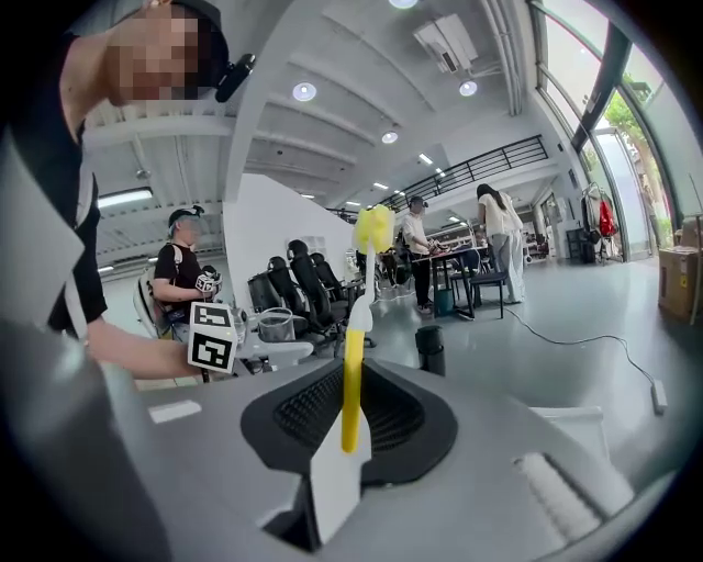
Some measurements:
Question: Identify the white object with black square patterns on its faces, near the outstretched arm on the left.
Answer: It is a cube-like block covered with printed fiducial markers.

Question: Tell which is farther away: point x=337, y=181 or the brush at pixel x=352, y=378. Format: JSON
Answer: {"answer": "point x=337, y=181"}

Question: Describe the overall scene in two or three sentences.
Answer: A wide fisheye view shows a bright, open indoor workspace with a high white ceiling, large windows on the right and an upper level behind a railing. Several people are standing or working around tables, and a row of black office chairs sits in the middle distance. In the foreground, a white and yellow tool is held upright above a grey tabletop.

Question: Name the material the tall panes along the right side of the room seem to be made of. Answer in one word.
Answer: Glass

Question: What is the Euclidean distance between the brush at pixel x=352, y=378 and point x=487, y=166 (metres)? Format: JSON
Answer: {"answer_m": 6.29}

